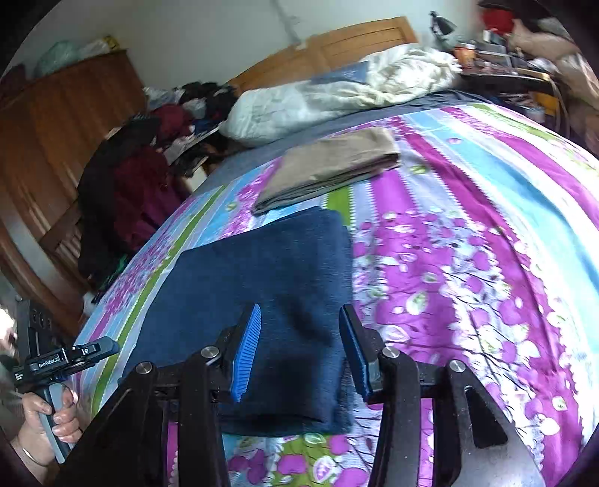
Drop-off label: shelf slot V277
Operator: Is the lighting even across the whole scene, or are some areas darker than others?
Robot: The lighting is uneven, with the left side of the room darker than much of the bed.
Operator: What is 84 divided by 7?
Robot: 12
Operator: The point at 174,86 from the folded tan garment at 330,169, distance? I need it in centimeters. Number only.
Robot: 200.7
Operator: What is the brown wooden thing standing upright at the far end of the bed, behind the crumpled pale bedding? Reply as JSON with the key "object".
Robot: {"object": "headboard"}
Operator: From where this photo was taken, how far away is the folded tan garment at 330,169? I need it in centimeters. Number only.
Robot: 42.3
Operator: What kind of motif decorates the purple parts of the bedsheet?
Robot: Flowers and leaves
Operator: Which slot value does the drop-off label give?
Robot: V277
